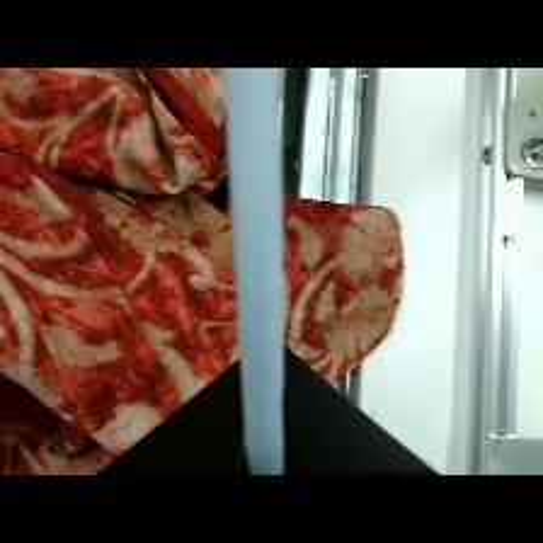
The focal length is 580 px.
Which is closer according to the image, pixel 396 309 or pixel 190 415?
pixel 190 415

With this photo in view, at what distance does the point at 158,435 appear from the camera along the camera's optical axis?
0.07 metres

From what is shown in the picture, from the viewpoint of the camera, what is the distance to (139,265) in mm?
246

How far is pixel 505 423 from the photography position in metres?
0.35

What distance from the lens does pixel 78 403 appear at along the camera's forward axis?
0.720 ft

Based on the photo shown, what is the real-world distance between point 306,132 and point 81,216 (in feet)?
0.53

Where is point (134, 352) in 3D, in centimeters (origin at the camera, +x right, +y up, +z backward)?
(-4.8, -2.9, -23.3)

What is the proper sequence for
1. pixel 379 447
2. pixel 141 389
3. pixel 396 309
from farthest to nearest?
1. pixel 396 309
2. pixel 141 389
3. pixel 379 447

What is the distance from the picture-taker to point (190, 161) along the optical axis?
0.816 feet

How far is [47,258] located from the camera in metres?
0.23

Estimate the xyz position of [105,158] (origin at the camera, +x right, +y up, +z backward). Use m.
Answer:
(-0.064, 0.053, -0.252)

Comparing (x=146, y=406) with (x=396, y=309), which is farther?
(x=396, y=309)

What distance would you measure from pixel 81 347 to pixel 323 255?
0.492 ft

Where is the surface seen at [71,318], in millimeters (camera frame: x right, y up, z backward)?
(-69, -14, -222)

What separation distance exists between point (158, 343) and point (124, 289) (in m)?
0.03

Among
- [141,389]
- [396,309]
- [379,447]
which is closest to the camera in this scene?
[379,447]

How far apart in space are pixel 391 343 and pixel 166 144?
0.18 m

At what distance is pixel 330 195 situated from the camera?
13.42 inches

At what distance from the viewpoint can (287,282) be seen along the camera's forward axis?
322 millimetres

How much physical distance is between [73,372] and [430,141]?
25.3cm

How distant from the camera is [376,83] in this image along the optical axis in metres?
0.35

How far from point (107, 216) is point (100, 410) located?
0.08 metres

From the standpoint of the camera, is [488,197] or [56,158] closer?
[56,158]
